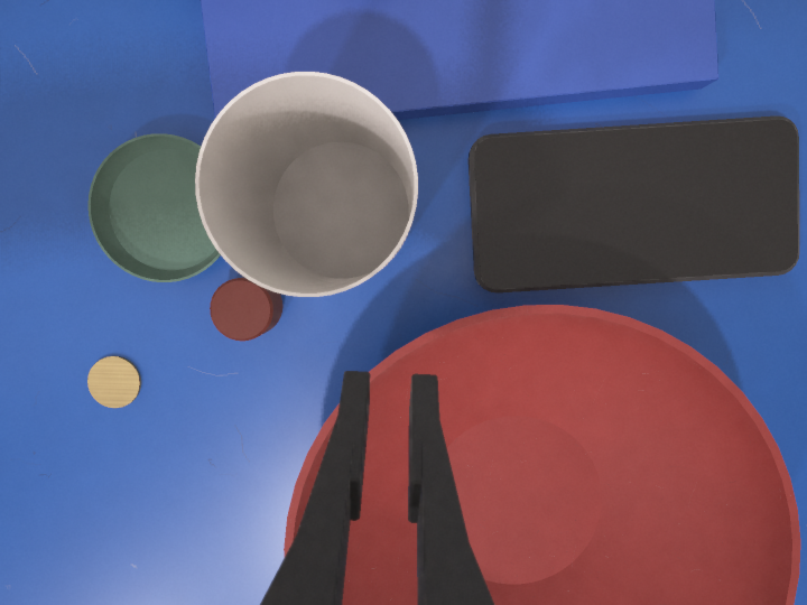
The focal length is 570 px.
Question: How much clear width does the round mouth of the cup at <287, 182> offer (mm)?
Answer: 61

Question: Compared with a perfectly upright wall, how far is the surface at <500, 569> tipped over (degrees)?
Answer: 90

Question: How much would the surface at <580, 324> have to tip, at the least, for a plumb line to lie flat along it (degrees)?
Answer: 27

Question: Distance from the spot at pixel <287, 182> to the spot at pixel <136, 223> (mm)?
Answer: 70

